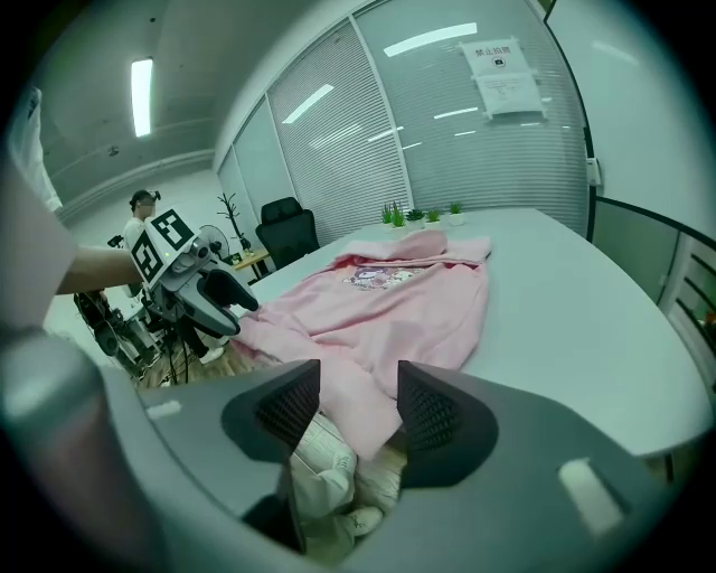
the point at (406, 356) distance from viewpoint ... 13.7 centimeters
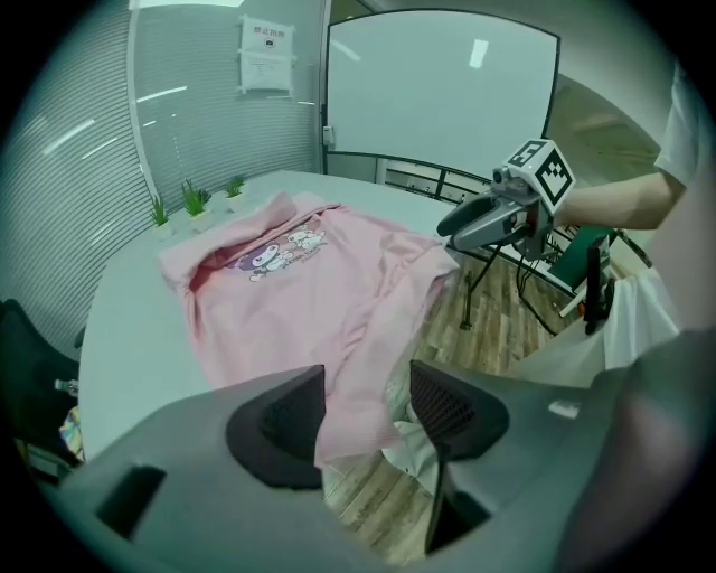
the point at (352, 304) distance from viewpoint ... 19.1 centimeters
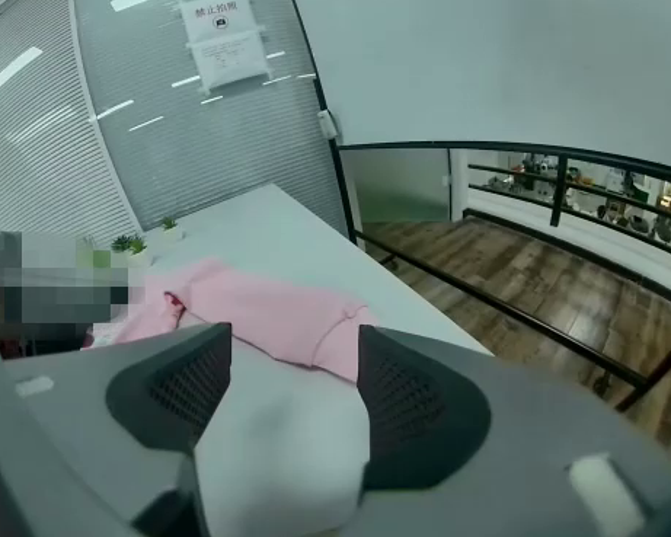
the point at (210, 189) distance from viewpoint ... 86.6 centimeters
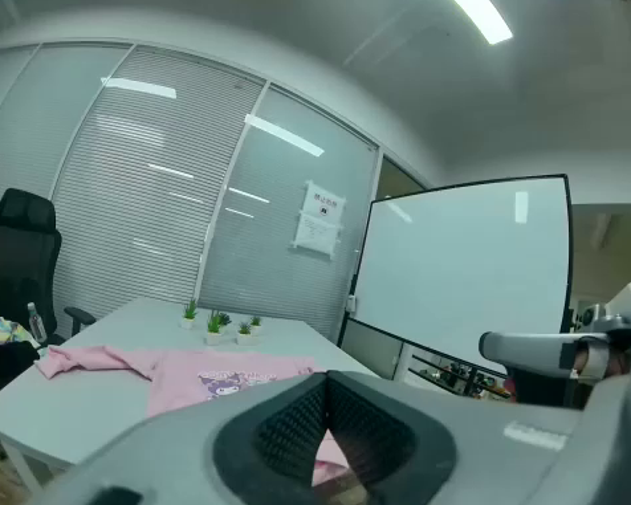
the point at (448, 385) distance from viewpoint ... 171.3 centimeters
